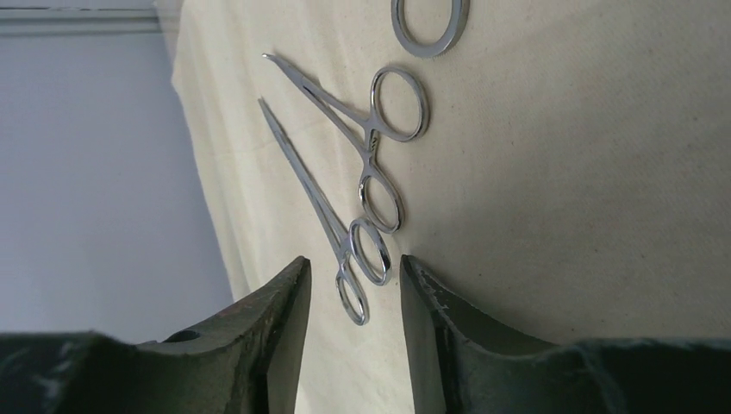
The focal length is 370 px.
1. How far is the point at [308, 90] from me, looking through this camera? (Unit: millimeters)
175 mm
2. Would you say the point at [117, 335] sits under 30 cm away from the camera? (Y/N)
N
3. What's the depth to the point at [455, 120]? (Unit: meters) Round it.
0.10 m
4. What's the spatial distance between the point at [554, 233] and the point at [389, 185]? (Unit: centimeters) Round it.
7 cm
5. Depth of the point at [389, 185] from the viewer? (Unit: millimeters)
140 mm
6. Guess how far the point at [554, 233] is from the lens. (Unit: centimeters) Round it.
9 cm
